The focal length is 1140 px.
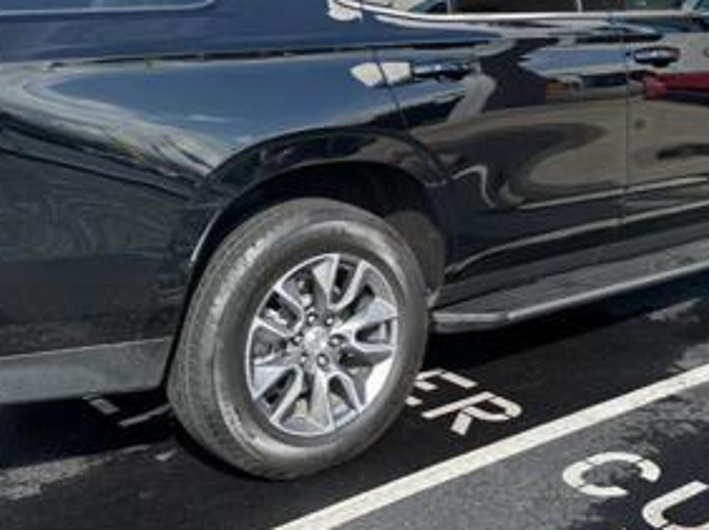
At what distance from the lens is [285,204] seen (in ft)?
11.6

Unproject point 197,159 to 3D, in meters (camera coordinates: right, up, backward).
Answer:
(-0.44, 0.30, -3.27)

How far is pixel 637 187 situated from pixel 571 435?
106 cm

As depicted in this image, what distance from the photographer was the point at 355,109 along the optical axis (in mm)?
3522

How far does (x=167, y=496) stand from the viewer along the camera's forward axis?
145 inches

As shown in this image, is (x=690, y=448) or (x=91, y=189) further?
(x=690, y=448)

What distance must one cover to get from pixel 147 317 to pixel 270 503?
72cm

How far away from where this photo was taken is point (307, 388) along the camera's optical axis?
368 centimetres

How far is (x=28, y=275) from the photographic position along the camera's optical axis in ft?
10.3

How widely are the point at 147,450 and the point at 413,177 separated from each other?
131 centimetres

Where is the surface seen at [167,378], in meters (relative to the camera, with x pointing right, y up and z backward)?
(-0.56, -0.34, -3.57)

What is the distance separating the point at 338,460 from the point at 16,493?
1.00m

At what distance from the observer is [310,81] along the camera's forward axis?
136 inches

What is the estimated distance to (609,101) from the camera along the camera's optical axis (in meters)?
4.22

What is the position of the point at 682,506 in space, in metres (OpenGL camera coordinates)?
(0.99, -0.72, -3.42)

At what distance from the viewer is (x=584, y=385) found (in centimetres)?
440

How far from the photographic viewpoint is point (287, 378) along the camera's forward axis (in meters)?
3.64

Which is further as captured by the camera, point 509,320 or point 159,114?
point 509,320

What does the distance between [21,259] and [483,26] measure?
5.65 feet

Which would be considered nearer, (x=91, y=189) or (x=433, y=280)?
(x=91, y=189)

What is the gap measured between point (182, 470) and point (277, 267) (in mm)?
821
